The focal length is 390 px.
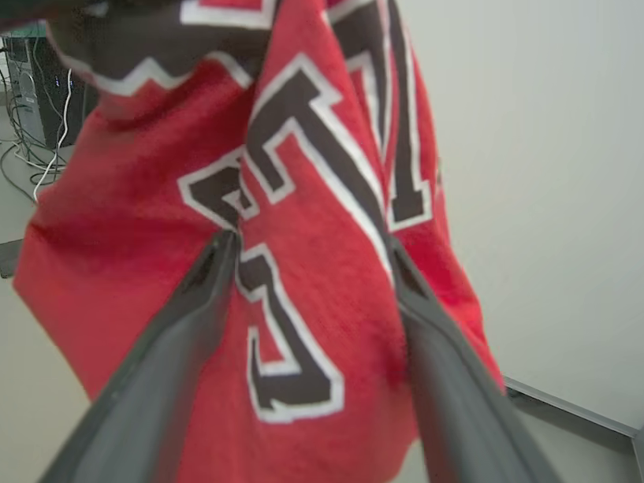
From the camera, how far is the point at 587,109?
490 mm

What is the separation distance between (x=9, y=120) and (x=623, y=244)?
7.357ft

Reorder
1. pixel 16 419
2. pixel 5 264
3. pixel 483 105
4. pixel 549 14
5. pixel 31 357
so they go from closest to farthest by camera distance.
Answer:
pixel 549 14 < pixel 483 105 < pixel 16 419 < pixel 31 357 < pixel 5 264

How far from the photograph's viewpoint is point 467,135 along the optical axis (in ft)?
1.865

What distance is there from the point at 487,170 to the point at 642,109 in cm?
19.3

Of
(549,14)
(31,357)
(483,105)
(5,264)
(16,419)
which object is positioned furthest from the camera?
(5,264)

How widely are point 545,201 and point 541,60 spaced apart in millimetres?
192

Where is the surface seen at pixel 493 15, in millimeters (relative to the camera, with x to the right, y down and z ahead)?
(225, -297, 493)

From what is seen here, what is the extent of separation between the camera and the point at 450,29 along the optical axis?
1.714 feet

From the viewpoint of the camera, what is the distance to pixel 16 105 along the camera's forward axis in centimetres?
151.7

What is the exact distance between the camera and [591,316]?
59.2 centimetres

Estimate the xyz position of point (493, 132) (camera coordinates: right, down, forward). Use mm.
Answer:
(244, -156, 552)

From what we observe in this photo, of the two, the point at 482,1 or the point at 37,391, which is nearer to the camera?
the point at 482,1

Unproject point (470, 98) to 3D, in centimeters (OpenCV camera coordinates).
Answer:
(21.0, -20.4, 54.7)

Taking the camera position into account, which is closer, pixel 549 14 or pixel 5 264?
pixel 549 14

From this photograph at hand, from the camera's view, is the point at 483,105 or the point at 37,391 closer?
the point at 483,105

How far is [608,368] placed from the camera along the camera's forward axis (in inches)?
24.04

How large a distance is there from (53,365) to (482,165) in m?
0.823

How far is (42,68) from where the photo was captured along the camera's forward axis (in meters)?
1.406

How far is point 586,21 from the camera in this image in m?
0.453

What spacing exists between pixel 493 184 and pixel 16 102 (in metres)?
1.877

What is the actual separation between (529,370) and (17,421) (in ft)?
2.793

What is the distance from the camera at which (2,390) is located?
2.094 feet
